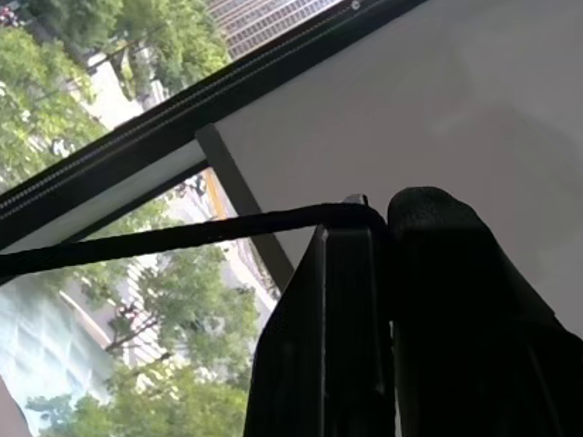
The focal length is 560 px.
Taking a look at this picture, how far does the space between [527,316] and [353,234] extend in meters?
0.025

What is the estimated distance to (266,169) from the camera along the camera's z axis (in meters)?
0.605

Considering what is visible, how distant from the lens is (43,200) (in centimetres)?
64.3

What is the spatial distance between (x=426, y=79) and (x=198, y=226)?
1.776ft

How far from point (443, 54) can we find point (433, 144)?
0.099 meters

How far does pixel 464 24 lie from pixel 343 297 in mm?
585

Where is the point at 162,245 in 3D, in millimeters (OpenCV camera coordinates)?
(-20, 4, 90)

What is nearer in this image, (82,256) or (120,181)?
(82,256)

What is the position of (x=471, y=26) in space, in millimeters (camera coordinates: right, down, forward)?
(195, -208, 579)

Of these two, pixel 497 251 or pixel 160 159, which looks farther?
pixel 160 159

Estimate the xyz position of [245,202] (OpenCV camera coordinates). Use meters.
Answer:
(-0.049, -0.017, 0.611)

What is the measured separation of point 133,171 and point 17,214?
0.140 meters

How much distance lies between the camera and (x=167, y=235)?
90 millimetres

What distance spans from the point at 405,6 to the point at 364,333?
22.78 inches

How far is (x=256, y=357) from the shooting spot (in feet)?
0.228

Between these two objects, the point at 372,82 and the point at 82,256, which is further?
the point at 372,82

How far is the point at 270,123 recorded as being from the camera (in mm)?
604

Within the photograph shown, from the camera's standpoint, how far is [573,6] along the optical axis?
0.572 m

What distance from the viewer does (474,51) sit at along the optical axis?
581 mm

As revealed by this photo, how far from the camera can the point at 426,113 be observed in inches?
23.12

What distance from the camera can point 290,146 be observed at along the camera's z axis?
0.600m
